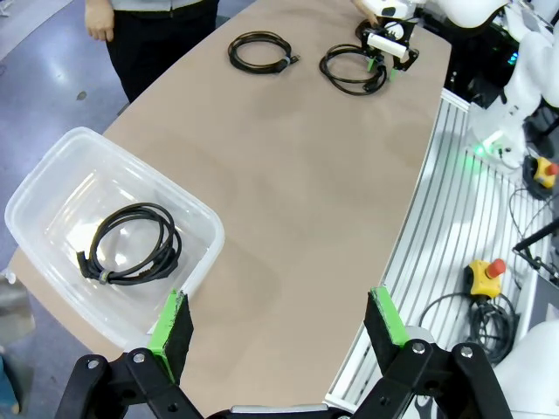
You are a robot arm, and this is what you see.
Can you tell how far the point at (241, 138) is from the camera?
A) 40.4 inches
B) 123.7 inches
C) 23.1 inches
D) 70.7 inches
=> C
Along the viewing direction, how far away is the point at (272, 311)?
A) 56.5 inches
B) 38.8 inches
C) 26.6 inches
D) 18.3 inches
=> D
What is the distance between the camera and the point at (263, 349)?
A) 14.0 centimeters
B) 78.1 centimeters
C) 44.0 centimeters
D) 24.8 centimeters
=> C
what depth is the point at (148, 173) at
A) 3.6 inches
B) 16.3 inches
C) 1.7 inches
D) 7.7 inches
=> B
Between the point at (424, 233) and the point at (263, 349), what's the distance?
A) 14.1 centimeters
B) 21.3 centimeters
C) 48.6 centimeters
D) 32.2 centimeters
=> C
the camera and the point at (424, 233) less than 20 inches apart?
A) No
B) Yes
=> A
